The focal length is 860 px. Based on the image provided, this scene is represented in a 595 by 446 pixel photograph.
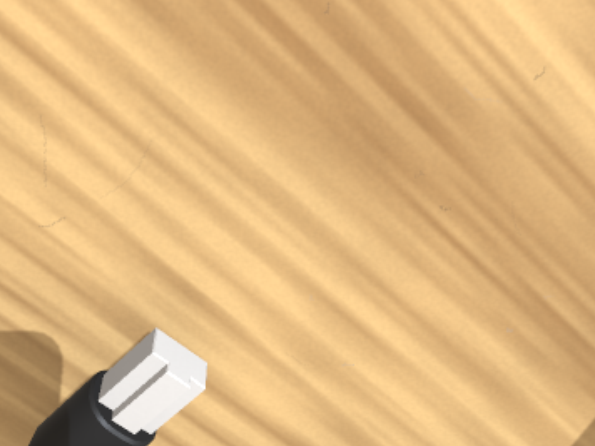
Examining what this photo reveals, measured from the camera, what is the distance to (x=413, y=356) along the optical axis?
0.15 metres

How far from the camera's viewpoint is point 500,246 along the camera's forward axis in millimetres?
143

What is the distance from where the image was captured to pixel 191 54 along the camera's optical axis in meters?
0.12

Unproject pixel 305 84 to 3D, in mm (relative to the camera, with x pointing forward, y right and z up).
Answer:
(127, 1, 20)

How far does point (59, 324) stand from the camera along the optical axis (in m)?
0.15

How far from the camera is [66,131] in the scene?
5.07 inches

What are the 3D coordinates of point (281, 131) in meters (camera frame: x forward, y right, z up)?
(0.130, -0.002, 0.014)

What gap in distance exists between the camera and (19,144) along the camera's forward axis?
0.13 meters

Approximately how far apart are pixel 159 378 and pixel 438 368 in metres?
0.05

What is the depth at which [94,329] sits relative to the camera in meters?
0.15

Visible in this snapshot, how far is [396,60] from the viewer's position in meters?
0.12

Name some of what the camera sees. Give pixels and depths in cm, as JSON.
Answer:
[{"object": "plug", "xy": [111, 418], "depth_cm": 14.4}]
